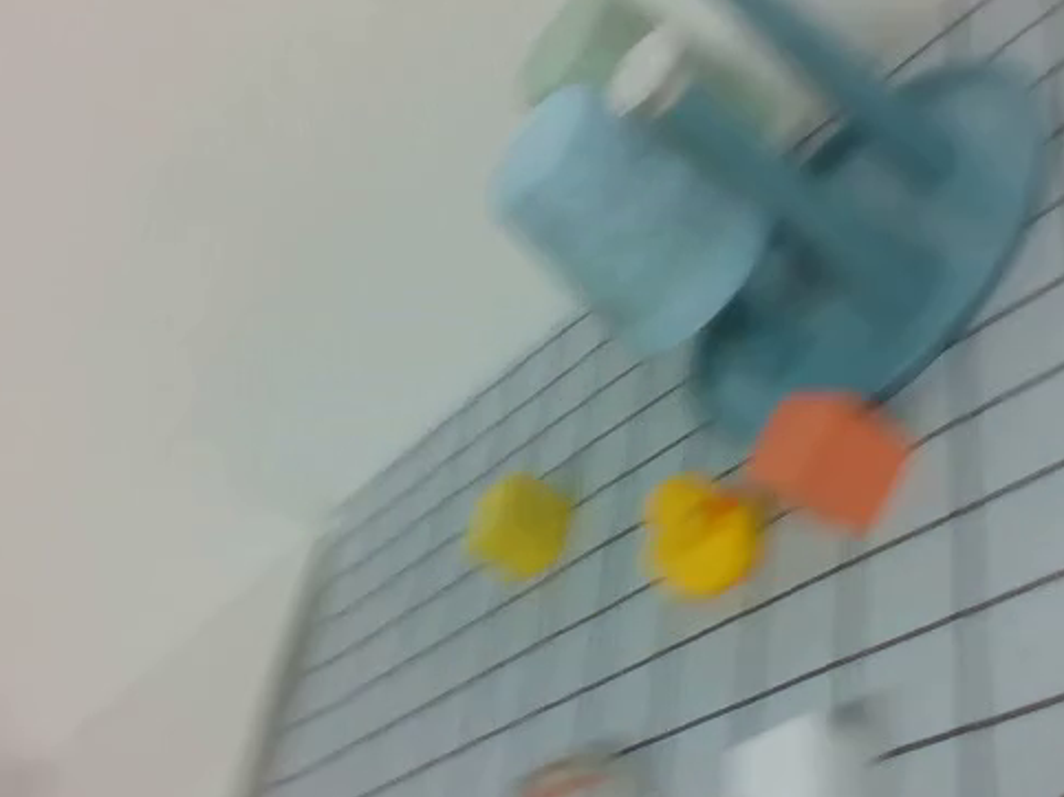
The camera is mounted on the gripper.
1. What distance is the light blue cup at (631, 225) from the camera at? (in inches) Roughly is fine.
The camera is 19 inches from the light blue cup at (631, 225).
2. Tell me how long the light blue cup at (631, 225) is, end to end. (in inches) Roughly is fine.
Roughly 4 inches.
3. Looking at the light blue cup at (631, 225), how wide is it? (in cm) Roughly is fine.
Best guess: 6 centimetres.
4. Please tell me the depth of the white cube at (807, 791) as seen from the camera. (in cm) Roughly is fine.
Roughly 38 centimetres.
